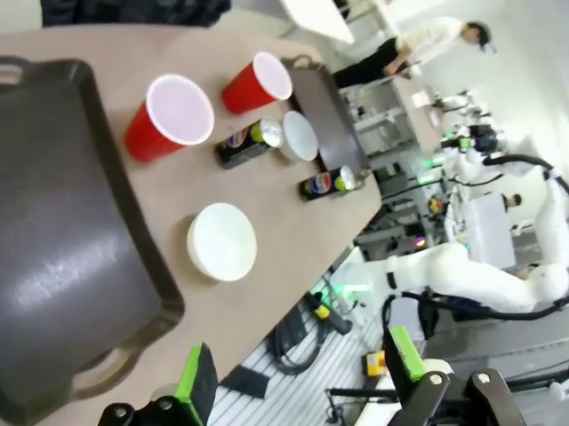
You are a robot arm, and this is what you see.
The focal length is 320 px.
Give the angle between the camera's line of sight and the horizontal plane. 38 deg
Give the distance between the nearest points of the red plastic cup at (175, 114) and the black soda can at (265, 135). 80 millimetres
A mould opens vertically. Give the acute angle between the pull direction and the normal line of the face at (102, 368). 2 deg
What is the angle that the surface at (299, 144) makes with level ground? 1 deg
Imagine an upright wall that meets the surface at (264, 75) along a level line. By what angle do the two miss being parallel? 88 deg
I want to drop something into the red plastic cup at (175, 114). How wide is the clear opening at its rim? 88 millimetres
